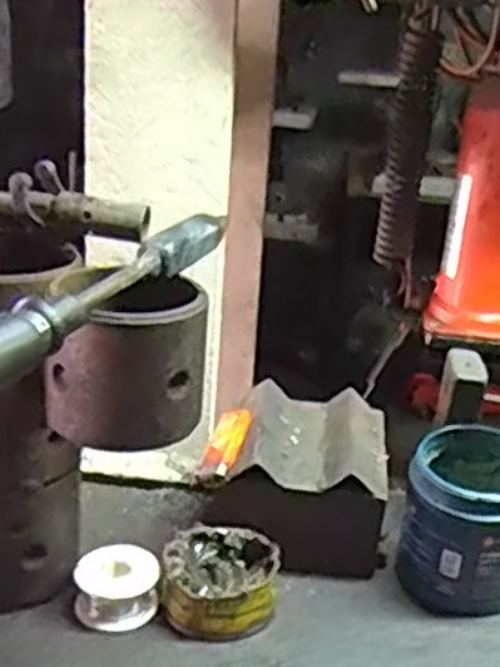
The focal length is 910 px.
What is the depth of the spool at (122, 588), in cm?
59.7
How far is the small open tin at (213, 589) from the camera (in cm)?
60.6
